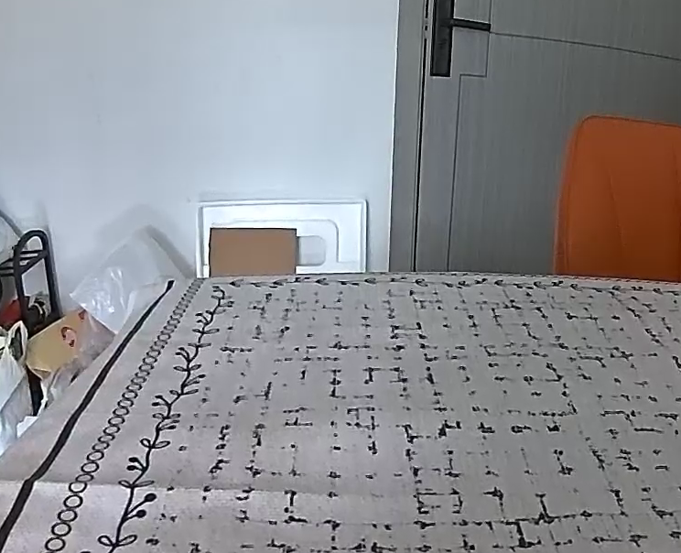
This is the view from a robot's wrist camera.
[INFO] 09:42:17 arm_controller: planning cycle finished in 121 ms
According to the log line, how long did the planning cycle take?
The planning cycle took 121 ms.
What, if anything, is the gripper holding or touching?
Nothing; no gripper is visible.
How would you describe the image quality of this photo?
Fairly well lit, but slightly soft and grainy.
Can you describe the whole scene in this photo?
A table covered with a light cloth printed with black dashes and a leafy vine border fills the lower part of the view. Behind it are a pale wall, a grey door with a black handle and an orange chair back. On the left, plastic bags and other items sit near a black rack.
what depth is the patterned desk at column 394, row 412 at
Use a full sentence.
The distance from the camera to the patterned desk at column 394, row 412 is 0.41 meters.
